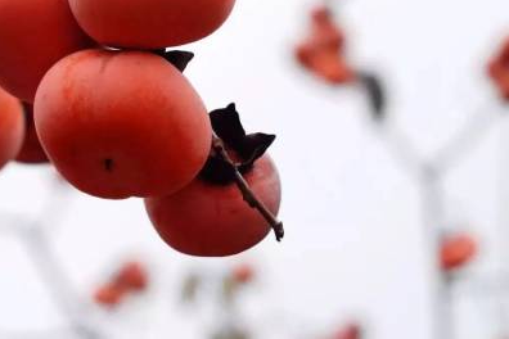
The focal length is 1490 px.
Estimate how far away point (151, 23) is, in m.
0.573
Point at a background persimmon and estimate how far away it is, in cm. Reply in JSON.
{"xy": [19, 8], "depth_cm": 59.7}
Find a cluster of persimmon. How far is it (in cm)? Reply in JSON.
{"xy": [76, 62], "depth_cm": 57.3}
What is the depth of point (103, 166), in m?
0.572
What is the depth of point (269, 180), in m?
0.625
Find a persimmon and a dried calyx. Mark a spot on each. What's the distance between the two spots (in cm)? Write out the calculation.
Persimmon: at (121, 123), depth ≈ 56.2 cm
Dried calyx: at (234, 145), depth ≈ 62.7 cm
Gap across the image ≈ 4.9 cm
Depth gap = 62.7 - 56.2 = 6.5 cm
Distance = √(gap across the image² + depth gap²) = √(4.9² + 6.5²) = 8.1 cm
